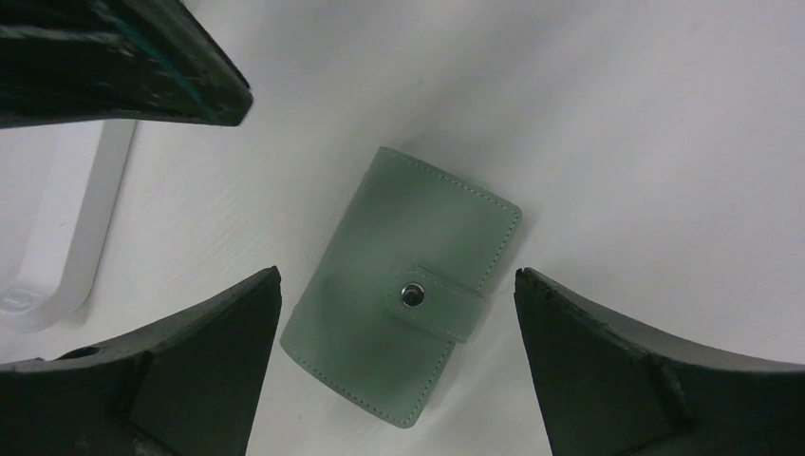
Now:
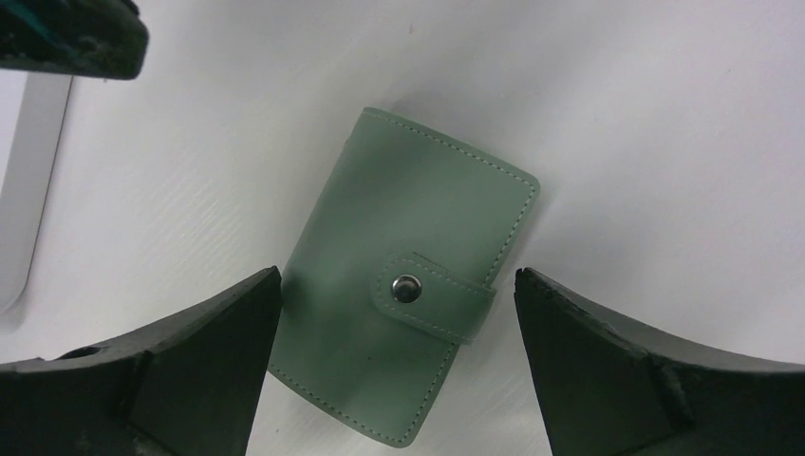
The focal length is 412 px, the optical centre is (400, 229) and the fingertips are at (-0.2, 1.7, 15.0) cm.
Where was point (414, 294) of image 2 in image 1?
[418, 299]
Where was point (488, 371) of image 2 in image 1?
[484, 366]
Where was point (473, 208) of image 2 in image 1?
[463, 232]
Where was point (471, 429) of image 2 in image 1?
[469, 414]
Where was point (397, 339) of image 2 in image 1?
[404, 337]
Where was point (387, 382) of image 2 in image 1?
[394, 369]
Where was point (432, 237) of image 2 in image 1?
[431, 254]
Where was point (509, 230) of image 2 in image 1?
[497, 249]
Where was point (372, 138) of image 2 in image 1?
[386, 171]
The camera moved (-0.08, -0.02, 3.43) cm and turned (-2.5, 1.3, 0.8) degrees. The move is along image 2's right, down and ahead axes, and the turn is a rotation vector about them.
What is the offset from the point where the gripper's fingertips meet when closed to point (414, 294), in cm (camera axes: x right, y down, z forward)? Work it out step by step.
In image 1: (418, 299)
Lens distortion: small, but the parallax is too slight for a reliable depth
Depth ≈ 13.1 cm
Right of the camera = (x - centre x) * depth / focal length = (414 - 400) * 13.1 / 412 = 0.4 cm
Down from the camera = (y - centre y) * depth / focal length = (294 - 229) * 13.1 / 412 = 2.1 cm
From the fingertips = (right, down, depth) - fingertips = (0.4, 2.1, 13.1) - (-0.2, 1.7, 15.0) = (0.6, 0.4, -1.9) cm
Between the fingers? maybe
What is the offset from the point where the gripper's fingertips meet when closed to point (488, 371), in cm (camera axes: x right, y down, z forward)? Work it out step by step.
In image 1: (484, 366)
Lens distortion: small
Corrected for the turn = (484, 366) rotated by (2.5, -1.3, -0.8) degrees = (475, 345)
Parallax in y = 345 - 371 = -26 px
Pixels from centre = 345 - 229 = 116 px
Depth = (focal length * move down - pixels from centre * move ahead) / parallax = (412 * (-0.02) - 116 * 3.43) / (-26) = (-8.24 - 397.88) / (-26) = -406.12 / (-26) = 15.6 cm
Right of the camera = (x - centre x) * depth / focal length = (488 - 400) * 15.6 / 412 = 3.3 cm
Down from the camera = (y - centre y) * depth / focal length = (371 - 229) * 15.6 / 412 = 5.4 cm
From the fingertips = (right, down, depth) - fingertips = (3.3, 5.4, 15.6) - (-0.2, 1.7, 15.0) = (3.5, 3.7, 0.6) cm
Between the fingers? no
